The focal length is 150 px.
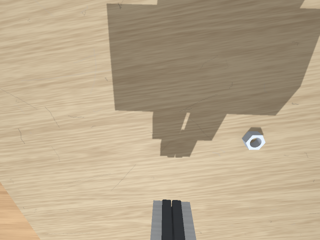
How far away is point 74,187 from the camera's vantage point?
0.185 metres

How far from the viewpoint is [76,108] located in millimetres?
147

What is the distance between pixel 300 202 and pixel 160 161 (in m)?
0.180

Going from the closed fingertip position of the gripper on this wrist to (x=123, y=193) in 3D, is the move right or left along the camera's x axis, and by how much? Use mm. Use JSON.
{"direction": "left", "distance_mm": 53}

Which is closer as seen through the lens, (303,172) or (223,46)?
(223,46)

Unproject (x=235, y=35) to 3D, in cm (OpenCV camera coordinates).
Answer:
(5.9, -6.6, 12.1)

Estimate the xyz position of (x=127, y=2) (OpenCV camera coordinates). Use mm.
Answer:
(-24, -87, 114)

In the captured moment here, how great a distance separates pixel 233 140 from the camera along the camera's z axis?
15.6 centimetres

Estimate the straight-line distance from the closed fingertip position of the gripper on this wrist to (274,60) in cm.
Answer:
14.8

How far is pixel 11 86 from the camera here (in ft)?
0.460

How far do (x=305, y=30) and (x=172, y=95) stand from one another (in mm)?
113

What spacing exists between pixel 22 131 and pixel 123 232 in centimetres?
18.0

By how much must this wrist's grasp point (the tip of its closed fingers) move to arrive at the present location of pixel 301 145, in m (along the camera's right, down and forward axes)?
(0.135, -0.046, 0.030)

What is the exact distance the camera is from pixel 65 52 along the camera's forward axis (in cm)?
12.8

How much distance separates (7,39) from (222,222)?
0.982 feet

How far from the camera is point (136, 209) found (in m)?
0.197

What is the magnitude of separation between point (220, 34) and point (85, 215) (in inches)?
10.05

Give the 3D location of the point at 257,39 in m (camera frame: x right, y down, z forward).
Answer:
(0.077, -0.063, 0.122)

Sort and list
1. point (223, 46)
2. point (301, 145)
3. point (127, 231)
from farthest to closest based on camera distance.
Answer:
point (127, 231) → point (301, 145) → point (223, 46)

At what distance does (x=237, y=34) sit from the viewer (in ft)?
0.395

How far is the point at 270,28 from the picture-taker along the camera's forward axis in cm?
11.9

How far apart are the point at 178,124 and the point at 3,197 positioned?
0.239 meters

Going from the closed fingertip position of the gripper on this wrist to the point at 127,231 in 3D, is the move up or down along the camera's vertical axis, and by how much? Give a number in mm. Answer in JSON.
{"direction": "down", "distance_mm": 84}

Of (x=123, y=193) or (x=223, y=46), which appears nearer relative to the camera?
(x=223, y=46)

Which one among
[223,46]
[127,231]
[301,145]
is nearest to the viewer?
[223,46]

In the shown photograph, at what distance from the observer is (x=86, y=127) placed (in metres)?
0.154

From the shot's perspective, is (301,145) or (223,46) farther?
(301,145)
